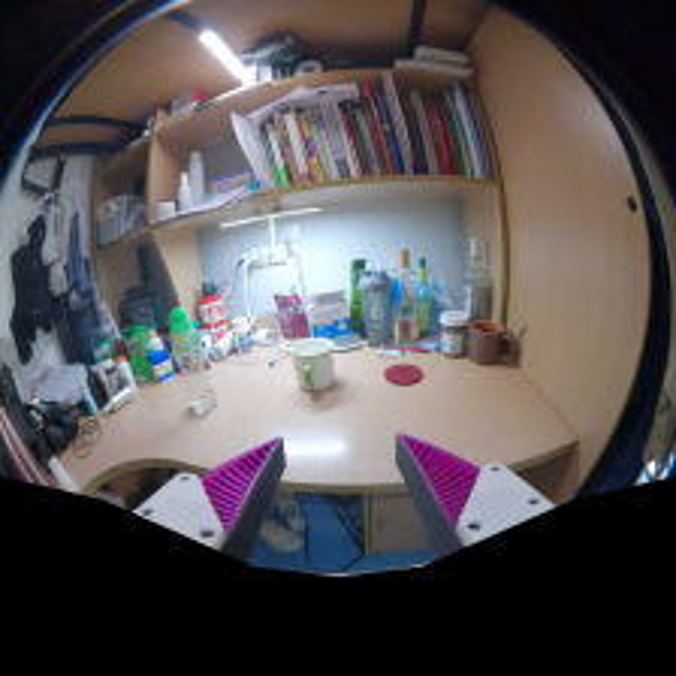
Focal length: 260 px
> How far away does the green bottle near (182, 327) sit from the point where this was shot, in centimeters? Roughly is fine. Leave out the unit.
45
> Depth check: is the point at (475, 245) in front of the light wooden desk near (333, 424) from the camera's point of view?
No
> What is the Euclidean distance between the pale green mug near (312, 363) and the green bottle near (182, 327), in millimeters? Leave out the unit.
277
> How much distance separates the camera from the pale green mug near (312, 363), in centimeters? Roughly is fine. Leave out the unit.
55
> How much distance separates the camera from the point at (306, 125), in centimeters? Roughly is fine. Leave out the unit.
51
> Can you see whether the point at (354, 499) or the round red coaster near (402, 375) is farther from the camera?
point at (354, 499)
